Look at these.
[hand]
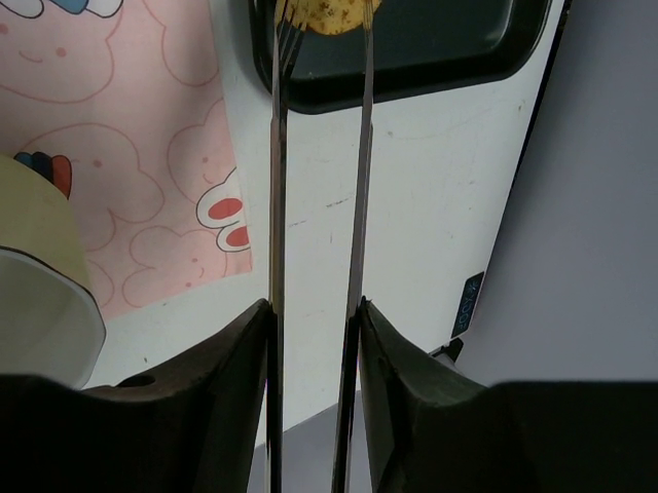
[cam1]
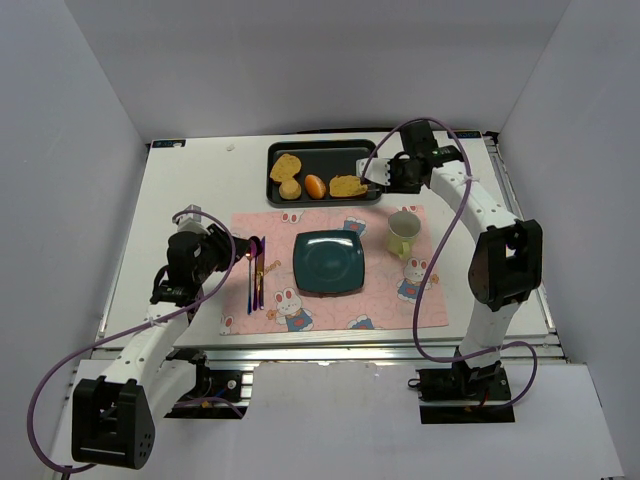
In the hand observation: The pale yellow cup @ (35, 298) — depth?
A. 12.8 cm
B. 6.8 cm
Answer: A
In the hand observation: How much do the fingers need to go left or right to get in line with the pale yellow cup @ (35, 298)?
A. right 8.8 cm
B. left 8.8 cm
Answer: B
